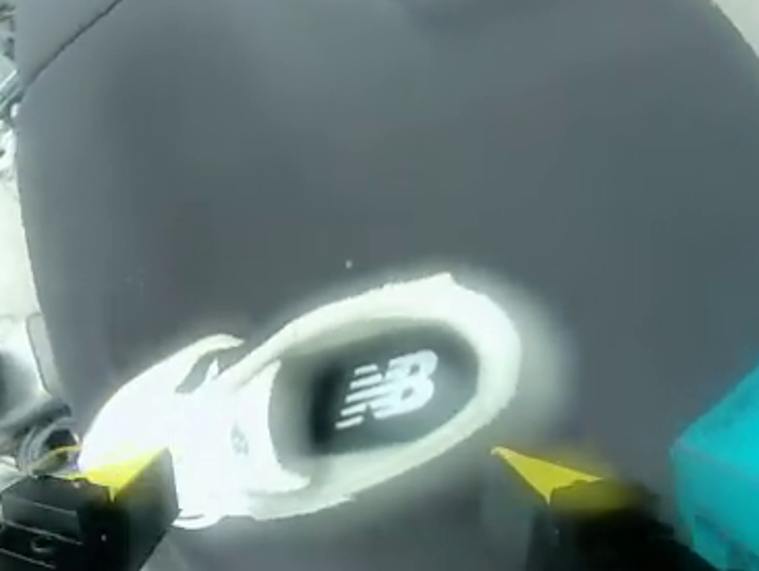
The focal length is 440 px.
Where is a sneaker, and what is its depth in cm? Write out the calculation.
Pixel: (395, 381)
Endpoints: (298, 316), (350, 499)
Span in the image = sqrt((350 - 298)^2 + (499 - 316)^2) = 190 px
True span: about 8.6 cm
Distance = focal length * true span / span in the image = 440 * 8.6 / 190 = 19.9 cm
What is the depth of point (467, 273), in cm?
26.1
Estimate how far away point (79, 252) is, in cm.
32.6
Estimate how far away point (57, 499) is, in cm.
6.3
